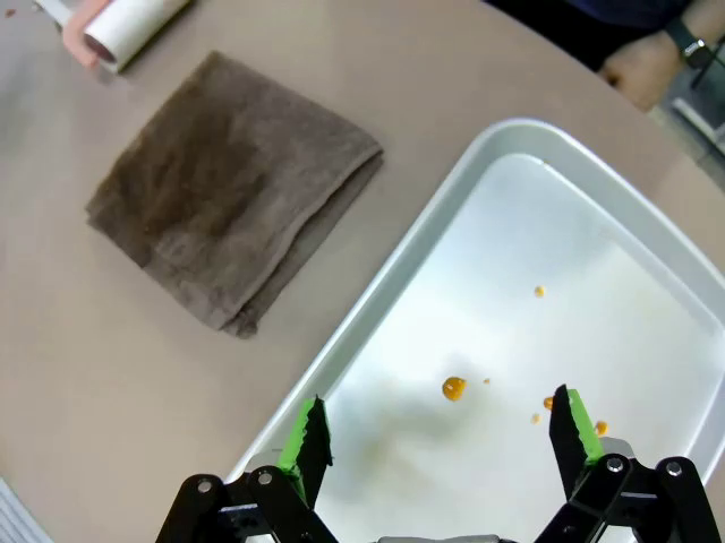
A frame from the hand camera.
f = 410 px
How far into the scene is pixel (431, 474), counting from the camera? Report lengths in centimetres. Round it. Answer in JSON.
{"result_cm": 23}
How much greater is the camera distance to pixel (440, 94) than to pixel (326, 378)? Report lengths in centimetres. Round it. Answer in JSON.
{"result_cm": 4}
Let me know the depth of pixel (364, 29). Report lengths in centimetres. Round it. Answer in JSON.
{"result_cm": 28}
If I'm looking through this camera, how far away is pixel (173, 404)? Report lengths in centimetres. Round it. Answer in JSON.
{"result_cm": 24}
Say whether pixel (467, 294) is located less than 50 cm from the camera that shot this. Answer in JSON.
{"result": true}
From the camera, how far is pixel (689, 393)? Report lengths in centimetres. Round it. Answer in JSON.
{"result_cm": 23}
